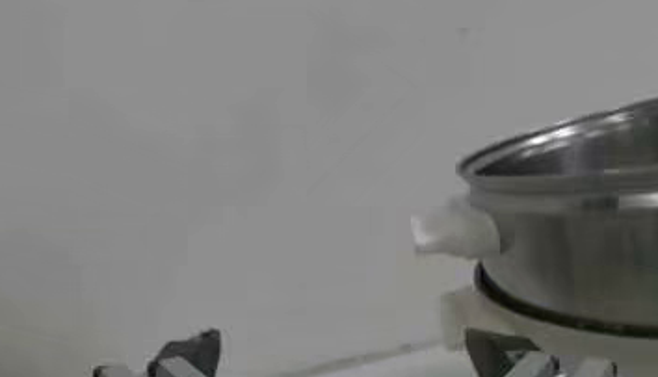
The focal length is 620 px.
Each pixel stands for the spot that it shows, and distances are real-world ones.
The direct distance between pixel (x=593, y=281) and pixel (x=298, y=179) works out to 421 mm.
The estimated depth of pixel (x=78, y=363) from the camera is 688 mm.
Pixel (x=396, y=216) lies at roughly 671 mm from the camera.
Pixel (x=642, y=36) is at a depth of 644 mm.
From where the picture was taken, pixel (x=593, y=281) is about 275 mm away.
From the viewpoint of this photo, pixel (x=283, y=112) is 656 mm away.
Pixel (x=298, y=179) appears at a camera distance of 665 mm.
